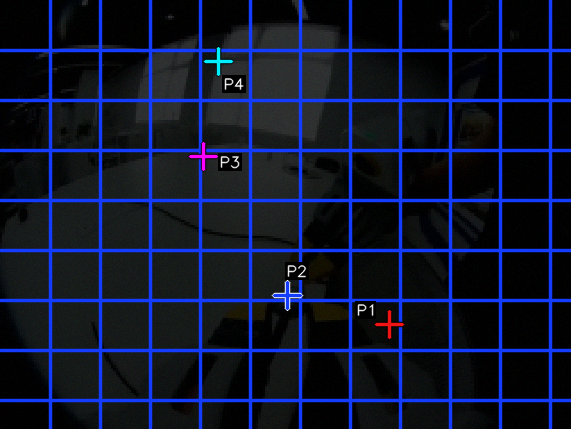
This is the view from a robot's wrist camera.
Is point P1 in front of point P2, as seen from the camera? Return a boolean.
false
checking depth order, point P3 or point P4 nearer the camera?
point P3
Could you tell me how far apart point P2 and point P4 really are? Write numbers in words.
three hundred forty-nine centimetres
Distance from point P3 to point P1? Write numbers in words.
one hundred thirty-four centimetres
